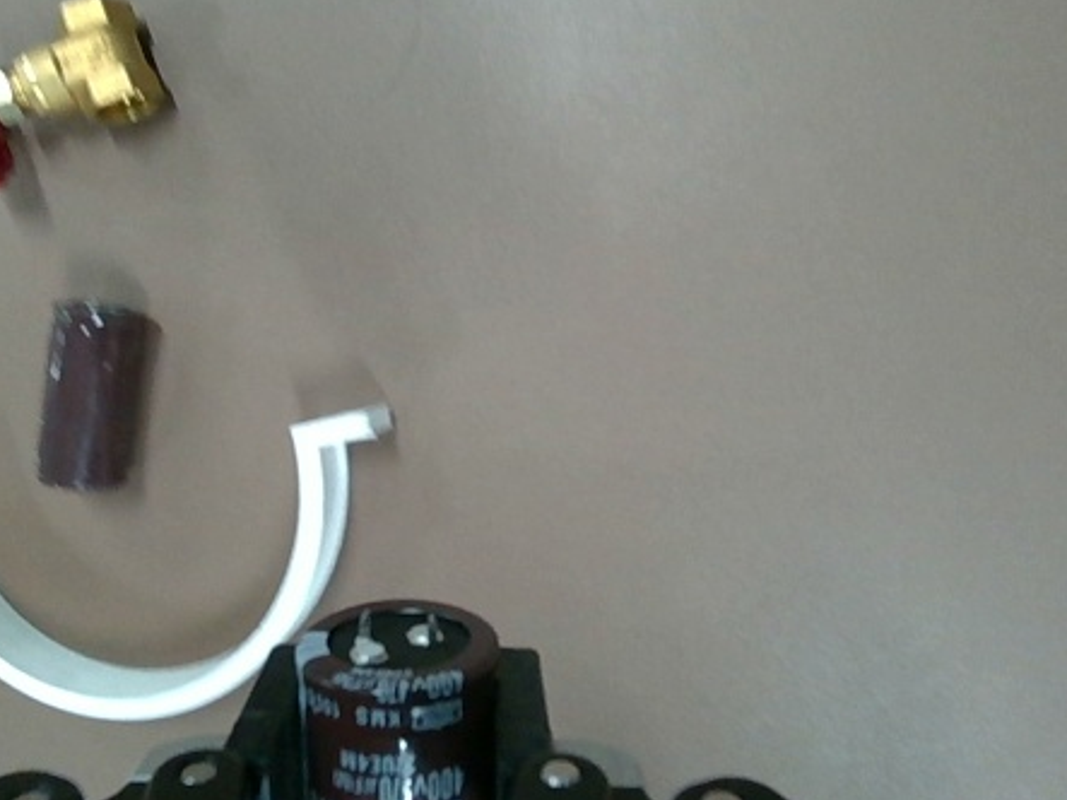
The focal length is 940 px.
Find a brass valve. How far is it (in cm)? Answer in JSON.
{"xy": [46, 71], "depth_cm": 29.9}
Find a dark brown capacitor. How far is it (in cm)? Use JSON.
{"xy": [398, 757], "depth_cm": 12.8}
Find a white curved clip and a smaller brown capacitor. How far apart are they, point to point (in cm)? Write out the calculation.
White curved clip: pixel (116, 692), depth ≈ 32.4 cm
Smaller brown capacitor: pixel (90, 396), depth ≈ 31.0 cm
Difference across the image ≈ 10.4 cm
Depth difference = 32.4 − 31.0 = 1.4 cm
Total distance = √(difference across the image² + depth difference²) = √(10.4² + 1.4²) = 10.5 cm
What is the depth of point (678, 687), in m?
0.305
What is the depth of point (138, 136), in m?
0.323
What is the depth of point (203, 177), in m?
0.320
